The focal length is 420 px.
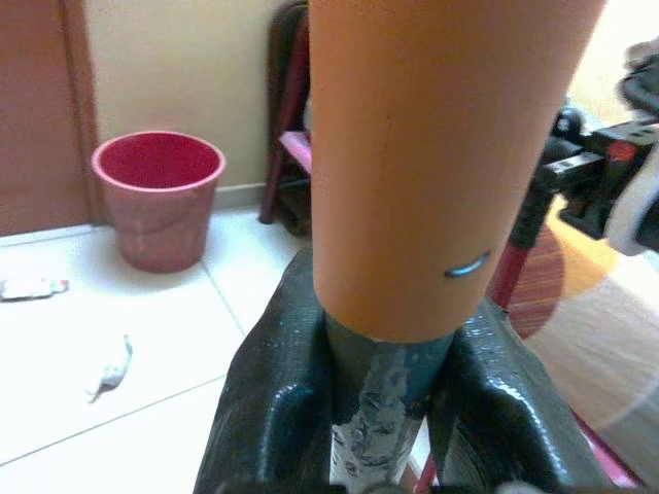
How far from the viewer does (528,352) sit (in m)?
0.07

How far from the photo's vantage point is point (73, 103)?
3.082 feet

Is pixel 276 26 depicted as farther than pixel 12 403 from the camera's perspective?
Yes

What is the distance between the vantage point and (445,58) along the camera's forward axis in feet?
0.14

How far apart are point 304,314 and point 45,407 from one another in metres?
0.95

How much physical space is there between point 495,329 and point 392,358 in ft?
0.06

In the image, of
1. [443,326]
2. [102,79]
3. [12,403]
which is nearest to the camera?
[443,326]

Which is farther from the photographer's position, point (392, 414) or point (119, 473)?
point (119, 473)

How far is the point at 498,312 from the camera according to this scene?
0.07 metres

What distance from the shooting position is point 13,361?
0.83 m

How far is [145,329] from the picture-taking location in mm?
954

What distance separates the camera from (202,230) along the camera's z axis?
3.547 ft

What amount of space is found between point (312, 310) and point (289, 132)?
1120 mm

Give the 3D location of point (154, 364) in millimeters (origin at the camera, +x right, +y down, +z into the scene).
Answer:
(-390, 258, 898)

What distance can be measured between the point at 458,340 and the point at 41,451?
3.058 ft

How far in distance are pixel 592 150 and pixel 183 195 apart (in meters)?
0.86

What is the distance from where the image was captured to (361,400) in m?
0.07

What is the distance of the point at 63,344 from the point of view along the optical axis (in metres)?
0.88

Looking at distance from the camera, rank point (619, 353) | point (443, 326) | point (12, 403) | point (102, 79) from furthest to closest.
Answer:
point (102, 79) → point (12, 403) → point (619, 353) → point (443, 326)

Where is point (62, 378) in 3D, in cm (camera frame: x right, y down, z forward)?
(-55.0, 26.7, 83.1)

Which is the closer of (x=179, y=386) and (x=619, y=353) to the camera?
(x=619, y=353)

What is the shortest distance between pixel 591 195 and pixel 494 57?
225 millimetres

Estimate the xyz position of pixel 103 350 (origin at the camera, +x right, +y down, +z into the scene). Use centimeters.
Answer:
(-50.0, 22.7, 89.3)
